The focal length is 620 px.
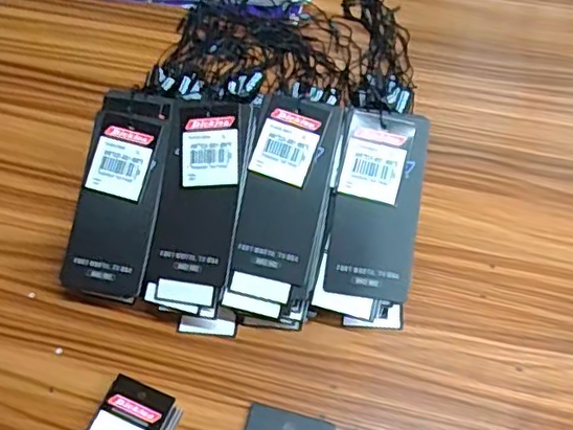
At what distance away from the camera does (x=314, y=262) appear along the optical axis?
36.5cm

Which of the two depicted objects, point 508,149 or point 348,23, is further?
point 348,23

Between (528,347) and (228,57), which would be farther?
(228,57)

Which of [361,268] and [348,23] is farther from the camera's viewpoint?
[348,23]

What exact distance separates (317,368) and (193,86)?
22.5 centimetres

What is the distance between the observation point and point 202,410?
362mm

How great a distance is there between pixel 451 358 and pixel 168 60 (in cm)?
30.8

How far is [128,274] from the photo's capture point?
1.223ft

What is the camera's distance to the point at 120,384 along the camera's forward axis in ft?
1.177

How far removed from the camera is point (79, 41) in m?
0.532

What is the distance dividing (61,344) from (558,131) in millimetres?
367

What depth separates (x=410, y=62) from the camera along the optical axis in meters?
0.483

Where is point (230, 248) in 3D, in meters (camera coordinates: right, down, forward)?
(-0.033, 0.020, 0.365)

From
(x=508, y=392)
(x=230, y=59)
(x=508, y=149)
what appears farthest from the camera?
(x=230, y=59)

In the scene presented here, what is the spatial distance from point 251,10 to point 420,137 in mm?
221

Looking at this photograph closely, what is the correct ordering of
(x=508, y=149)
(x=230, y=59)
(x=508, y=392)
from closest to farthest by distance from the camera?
(x=508, y=392), (x=508, y=149), (x=230, y=59)

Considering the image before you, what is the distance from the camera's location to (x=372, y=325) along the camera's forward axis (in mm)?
382

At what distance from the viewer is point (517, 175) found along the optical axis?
16.93 inches

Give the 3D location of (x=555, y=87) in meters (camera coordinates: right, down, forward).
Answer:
(0.200, -0.095, 0.464)

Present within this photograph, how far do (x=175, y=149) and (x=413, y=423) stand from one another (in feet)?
0.693

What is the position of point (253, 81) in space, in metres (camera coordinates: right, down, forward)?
(-0.025, -0.101, 0.473)

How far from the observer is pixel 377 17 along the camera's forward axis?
0.512 m

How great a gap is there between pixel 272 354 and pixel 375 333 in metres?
0.064
